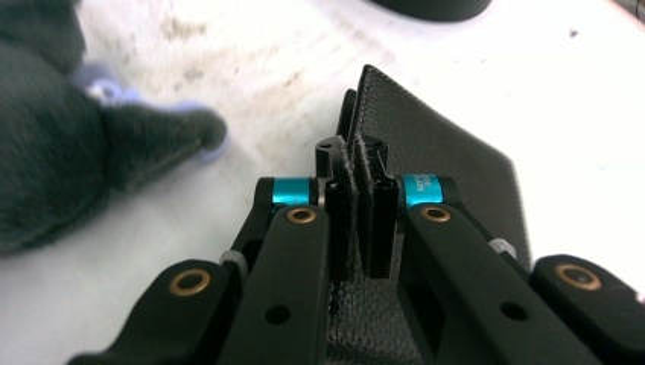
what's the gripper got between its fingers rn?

a black leather-look wallet

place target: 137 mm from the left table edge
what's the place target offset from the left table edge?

137 mm

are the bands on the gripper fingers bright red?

No, the bands are blue-teal, not red.

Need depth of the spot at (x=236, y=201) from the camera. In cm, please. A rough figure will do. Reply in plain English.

From the lens, the spot at (x=236, y=201) is about 14 cm away.

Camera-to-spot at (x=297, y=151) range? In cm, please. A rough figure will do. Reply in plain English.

From where the picture was taken, the spot at (x=297, y=151) is about 15 cm away.

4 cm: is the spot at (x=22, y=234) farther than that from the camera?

yes

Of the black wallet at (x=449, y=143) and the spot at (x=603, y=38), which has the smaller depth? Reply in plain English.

Comparing the black wallet at (x=449, y=143) and the spot at (x=603, y=38), the smaller distance from the camera belongs to the black wallet at (x=449, y=143).

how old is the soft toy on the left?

can't tell from the photo

